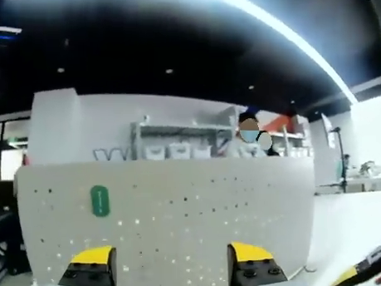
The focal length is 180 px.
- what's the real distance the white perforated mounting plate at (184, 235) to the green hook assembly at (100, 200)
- Approx. 0.14 meters.
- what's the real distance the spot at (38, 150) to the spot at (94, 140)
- Approx. 0.93 meters.
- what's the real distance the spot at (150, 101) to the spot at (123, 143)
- Approx. 0.85 meters.
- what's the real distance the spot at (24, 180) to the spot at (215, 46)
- Approx. 2.58 meters.
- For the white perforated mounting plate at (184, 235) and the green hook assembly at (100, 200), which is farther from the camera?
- The white perforated mounting plate.
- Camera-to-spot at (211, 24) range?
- Approx. 1.88 meters.
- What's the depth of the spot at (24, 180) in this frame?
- Approx. 0.17 meters.
